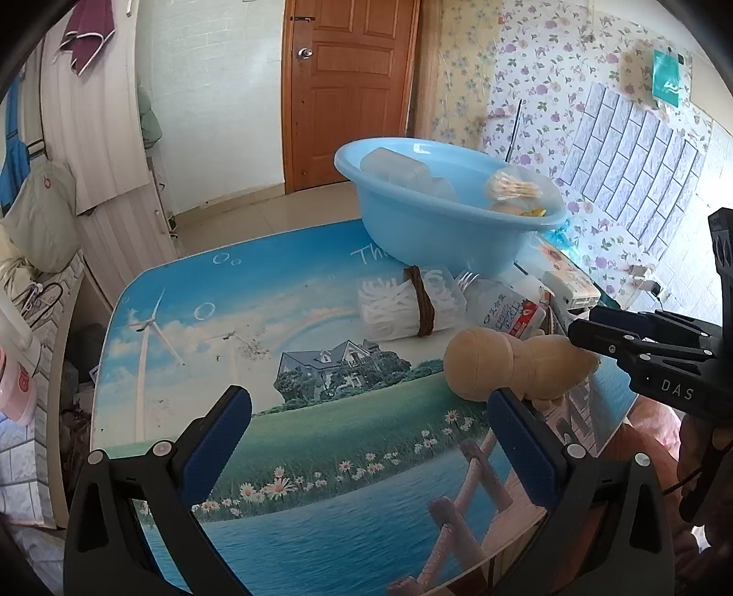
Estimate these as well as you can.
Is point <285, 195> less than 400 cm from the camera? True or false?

true

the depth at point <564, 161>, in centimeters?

100.0 cm

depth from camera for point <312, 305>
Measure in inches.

9.3 in

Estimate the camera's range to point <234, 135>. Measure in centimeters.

117.2 cm

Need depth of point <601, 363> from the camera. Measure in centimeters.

20.2 cm

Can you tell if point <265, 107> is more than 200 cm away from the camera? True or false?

false

